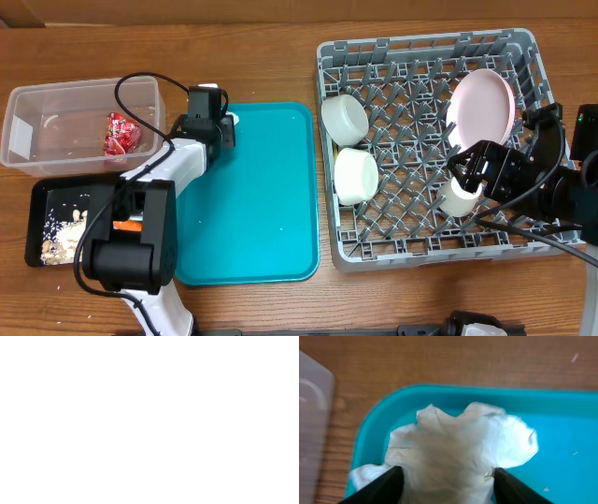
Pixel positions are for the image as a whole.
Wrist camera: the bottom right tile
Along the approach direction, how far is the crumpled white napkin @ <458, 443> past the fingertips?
0.007 meters
